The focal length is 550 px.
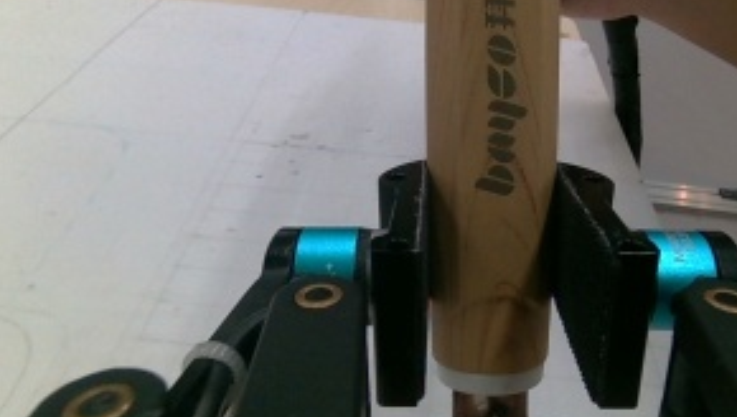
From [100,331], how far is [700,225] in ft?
4.46

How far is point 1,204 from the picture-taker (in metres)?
0.30

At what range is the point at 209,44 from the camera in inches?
16.92

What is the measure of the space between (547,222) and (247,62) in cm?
36.4

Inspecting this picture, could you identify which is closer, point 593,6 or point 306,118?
point 593,6

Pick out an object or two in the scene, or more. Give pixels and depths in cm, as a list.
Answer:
- handle [491,108]: 8.1 cm

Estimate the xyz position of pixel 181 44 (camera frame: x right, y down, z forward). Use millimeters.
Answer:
(-138, -124, 428)

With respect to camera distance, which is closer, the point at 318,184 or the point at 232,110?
the point at 318,184

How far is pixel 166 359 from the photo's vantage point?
23.1 cm

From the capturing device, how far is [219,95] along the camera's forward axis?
1.239 feet

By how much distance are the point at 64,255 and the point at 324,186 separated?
12.5 cm

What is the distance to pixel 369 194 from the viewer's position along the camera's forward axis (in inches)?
12.05

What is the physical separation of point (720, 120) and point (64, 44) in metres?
1.78

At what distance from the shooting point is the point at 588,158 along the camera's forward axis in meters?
0.33

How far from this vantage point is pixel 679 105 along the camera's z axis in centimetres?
166.9

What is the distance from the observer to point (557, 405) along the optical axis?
0.701 feet

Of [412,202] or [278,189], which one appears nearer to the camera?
[412,202]

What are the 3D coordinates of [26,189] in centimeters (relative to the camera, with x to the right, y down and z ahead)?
(-17.3, -1.0, 30.5)
